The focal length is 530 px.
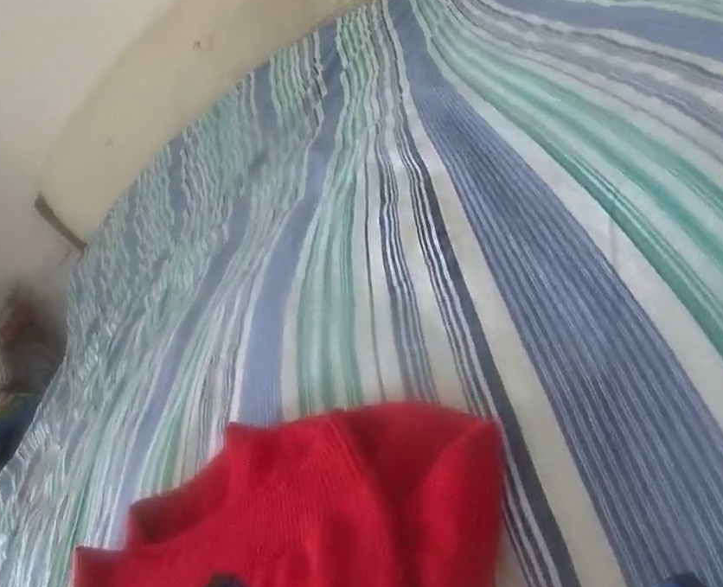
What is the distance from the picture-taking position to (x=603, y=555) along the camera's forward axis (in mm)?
139

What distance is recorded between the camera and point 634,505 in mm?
144

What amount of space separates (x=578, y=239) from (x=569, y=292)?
0.115ft

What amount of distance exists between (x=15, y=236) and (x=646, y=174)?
2291 millimetres

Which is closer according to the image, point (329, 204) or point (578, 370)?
point (578, 370)

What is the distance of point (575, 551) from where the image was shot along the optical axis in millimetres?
147

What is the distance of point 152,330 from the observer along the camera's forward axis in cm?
81.2

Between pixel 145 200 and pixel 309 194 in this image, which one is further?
pixel 145 200

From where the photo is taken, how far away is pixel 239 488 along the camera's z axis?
10.89 inches

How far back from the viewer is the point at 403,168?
48.0 centimetres

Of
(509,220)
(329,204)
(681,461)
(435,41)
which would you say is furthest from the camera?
(435,41)

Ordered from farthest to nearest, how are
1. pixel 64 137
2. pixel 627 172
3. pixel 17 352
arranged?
1. pixel 17 352
2. pixel 64 137
3. pixel 627 172

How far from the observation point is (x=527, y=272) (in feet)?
0.821

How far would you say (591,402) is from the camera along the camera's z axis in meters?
0.180

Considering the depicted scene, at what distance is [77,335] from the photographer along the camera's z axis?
4.866 ft

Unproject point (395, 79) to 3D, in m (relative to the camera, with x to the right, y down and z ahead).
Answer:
(0.045, -0.373, 0.867)

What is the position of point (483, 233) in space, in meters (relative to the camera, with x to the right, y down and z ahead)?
(0.067, -0.035, 0.298)

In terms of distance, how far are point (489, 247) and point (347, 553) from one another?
0.572 ft

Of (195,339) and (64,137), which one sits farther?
(64,137)

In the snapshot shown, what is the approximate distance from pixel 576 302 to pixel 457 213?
0.444 ft

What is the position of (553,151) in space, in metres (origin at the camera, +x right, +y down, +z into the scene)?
(0.116, -0.095, 0.316)

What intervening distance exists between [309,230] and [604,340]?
38.0 centimetres

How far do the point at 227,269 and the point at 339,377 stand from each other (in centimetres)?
48.7
